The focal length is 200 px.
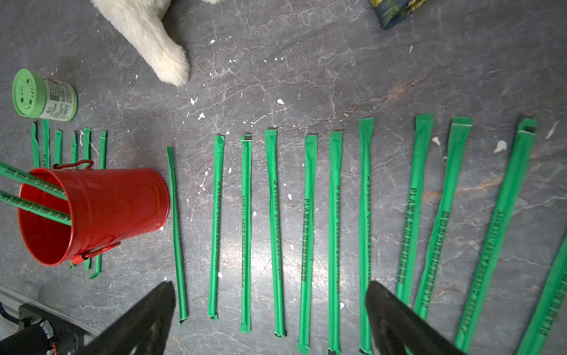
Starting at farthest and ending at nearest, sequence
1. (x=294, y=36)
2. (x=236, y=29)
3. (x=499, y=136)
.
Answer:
1. (x=236, y=29)
2. (x=294, y=36)
3. (x=499, y=136)

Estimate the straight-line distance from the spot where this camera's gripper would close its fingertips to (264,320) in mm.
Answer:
198

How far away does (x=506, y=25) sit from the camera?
16.9 centimetres

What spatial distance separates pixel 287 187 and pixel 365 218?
89 millimetres

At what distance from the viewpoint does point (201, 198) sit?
274mm

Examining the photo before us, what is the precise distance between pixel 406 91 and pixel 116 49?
409 millimetres

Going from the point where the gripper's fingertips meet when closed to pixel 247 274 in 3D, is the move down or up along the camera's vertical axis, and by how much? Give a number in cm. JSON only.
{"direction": "down", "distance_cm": 6.6}

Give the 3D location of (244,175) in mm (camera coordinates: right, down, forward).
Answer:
(-35, -2, 248)

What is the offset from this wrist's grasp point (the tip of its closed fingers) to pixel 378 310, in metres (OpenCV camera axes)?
(0.045, 0.002, -0.010)

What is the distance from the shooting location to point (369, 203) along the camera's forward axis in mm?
207

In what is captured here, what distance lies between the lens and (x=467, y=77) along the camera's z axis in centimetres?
17.9

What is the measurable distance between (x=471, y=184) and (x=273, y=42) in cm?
24.3

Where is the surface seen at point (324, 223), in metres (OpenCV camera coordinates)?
(0.058, 0.048, 0.224)

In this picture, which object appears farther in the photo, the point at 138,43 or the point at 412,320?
the point at 138,43

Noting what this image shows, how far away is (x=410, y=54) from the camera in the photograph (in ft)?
0.628

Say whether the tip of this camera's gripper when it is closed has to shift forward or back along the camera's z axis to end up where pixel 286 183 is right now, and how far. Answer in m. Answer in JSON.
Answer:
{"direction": "forward", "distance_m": 0.140}

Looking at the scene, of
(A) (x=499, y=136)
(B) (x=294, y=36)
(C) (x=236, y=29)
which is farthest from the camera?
(C) (x=236, y=29)

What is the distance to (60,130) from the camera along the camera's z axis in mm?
366

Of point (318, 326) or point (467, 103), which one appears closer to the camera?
point (467, 103)

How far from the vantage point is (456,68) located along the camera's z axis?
18.1 cm

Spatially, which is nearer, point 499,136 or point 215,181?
point 499,136

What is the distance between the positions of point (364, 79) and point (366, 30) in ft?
0.149

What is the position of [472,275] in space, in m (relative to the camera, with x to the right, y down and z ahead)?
(0.186, 0.085, 0.185)

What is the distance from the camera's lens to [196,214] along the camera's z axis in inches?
10.95

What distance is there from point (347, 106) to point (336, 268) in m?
0.164

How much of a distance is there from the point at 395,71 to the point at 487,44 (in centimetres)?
7.1

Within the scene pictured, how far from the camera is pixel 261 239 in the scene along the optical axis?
0.817ft
